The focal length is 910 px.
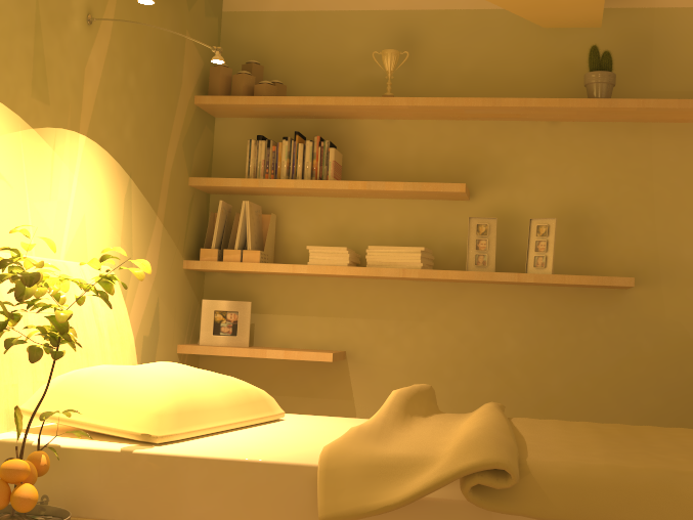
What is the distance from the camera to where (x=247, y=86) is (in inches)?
174

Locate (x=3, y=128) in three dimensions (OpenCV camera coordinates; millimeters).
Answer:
(-1070, -412, 2865)

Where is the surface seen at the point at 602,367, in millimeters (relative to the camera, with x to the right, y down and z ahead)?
(1199, 506, 4230)

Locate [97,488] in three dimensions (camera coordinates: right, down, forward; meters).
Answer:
(-0.63, 0.58, 2.36)

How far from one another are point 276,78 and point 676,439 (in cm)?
278

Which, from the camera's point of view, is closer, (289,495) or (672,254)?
(289,495)

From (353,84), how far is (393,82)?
205 millimetres

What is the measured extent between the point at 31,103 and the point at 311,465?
1.59m

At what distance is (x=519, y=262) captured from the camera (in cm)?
434

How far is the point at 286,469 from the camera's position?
227cm

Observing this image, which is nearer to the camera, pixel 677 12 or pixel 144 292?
pixel 144 292

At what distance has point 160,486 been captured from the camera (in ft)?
7.64

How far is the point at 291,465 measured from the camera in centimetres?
227

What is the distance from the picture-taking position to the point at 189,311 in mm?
4472

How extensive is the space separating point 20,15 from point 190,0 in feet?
4.87

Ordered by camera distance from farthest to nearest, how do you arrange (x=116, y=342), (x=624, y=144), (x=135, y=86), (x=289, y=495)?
(x=624, y=144)
(x=135, y=86)
(x=116, y=342)
(x=289, y=495)

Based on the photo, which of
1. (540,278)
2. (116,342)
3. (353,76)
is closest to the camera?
(116,342)

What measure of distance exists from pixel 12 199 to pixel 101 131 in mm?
650

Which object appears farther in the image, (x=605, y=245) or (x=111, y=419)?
(x=605, y=245)

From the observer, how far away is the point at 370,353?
4.46 m

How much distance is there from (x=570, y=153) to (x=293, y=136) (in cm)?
139

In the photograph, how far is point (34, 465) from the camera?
2183 mm

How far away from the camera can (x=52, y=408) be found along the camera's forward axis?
2.57 metres
